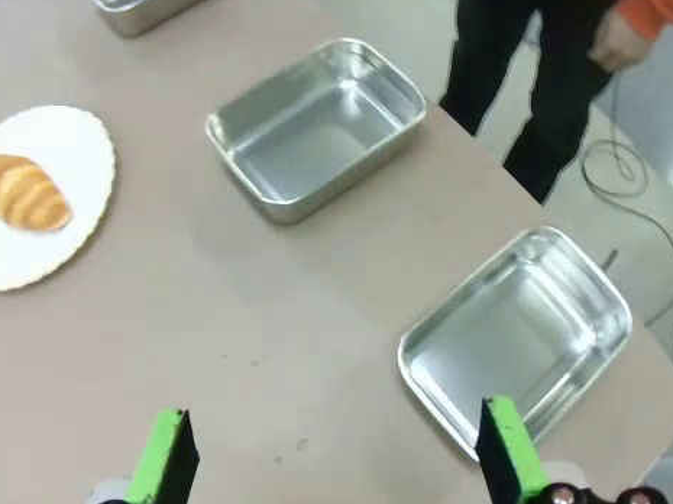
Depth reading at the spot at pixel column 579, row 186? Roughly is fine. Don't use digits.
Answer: one hundred forty-seven centimetres
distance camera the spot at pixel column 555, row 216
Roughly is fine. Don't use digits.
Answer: one hundred forty-four centimetres
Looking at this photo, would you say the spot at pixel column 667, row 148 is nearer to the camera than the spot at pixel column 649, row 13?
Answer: no
